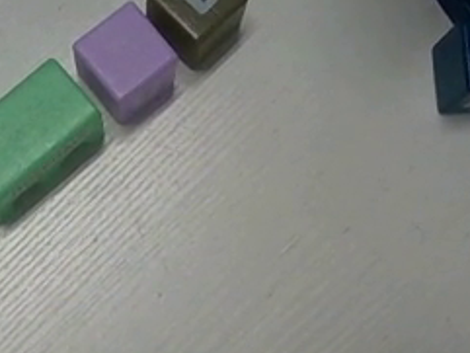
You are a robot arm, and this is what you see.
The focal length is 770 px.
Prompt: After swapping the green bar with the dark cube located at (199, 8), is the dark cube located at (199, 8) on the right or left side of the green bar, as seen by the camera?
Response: Left

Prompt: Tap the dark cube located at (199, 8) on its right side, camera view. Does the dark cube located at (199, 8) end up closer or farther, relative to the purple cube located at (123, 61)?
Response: Closer

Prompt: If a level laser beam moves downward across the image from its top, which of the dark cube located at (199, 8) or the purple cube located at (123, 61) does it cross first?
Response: The dark cube

